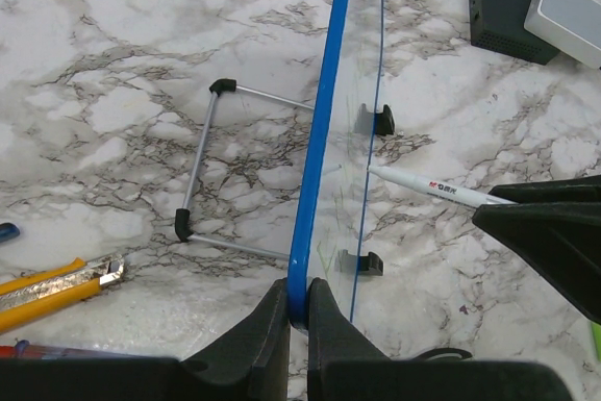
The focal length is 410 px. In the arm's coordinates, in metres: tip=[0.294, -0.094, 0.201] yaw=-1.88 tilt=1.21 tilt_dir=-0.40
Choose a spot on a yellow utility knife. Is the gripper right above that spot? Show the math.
Yellow utility knife: pixel (17, 302)
Going straight down, the gripper lands at: (301, 289)
Offset right in the picture ≈ -0.169 m
Offset up in the picture ≈ 0.019 m (measured in the arm's xy plane; from this camera angle, the point appears below the landing spot)
Picture right, in the arm's axes = (cos(yaw), sin(yaw)) = (cos(-1.88), sin(-1.88)) = (-0.304, -0.953)
Picture up, in the arm's axes = (-sin(yaw), cos(yaw)) = (0.953, -0.304)
Move = offset right × picture right + offset up × picture up = -0.169 × (-0.304, -0.953) + 0.019 × (0.953, -0.304) = (0.069, 0.155) m
Target = tip + move = (0.294, -0.094) + (0.069, 0.155) = (0.363, 0.061) m
Distance to move = √(0.069² + 0.155²) = 0.170 m
Lined up (within 0.02 m)? 0.170 ≥ 0.02, so no
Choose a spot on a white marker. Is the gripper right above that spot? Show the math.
White marker: pixel (466, 196)
Going straight down, the gripper lands at: (301, 289)
Offset right in the picture ≈ 0.094 m
Offset up in the picture ≈ 0.060 m
Picture right, in the arm's axes = (cos(yaw), sin(yaw)) = (cos(-1.88), sin(-1.88)) = (-0.304, -0.953)
Picture up, in the arm's axes = (-sin(yaw), cos(yaw)) = (0.953, -0.304)
Move = offset right × picture right + offset up × picture up = 0.094 × (-0.304, -0.953) + 0.060 × (0.953, -0.304) = (0.029, -0.108) m
Target = tip + move = (0.294, -0.094) + (0.029, -0.108) = (0.323, -0.202) m
Distance to move = √(0.029² + (-0.108)²) = 0.112 m
Lined up (within 0.02 m)? 0.112 ≥ 0.02, so no
